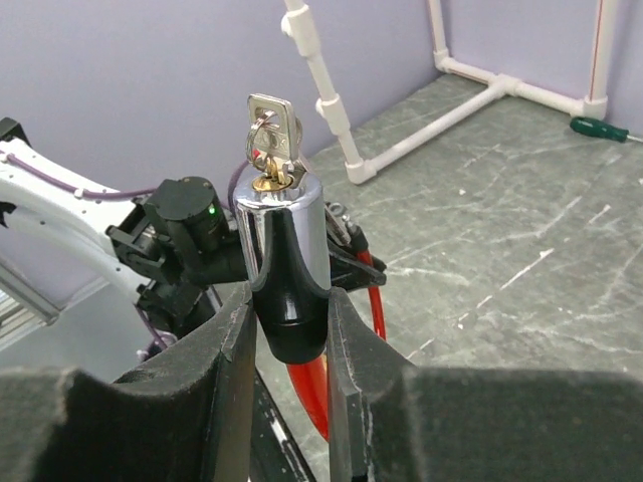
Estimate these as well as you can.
1. Of the surface at (278, 420) and the surface at (410, 275), which lies nearer to the camera?
The surface at (278, 420)
2. Which one is closer to the lens, the surface at (601, 301) or the surface at (195, 445), in this image?
The surface at (195, 445)
3. depth check: the surface at (249, 317) vs the surface at (289, 360), which is farther
The surface at (289, 360)
4. Based on this photo, what's the distance between the surface at (249, 317) and the surface at (289, 360)?
1.2 in
5. Compute the depth of the surface at (349, 330) in camera coordinates.
3.9 in
6. Distance, the surface at (601, 301) to the surface at (410, 275)?
9.4 in
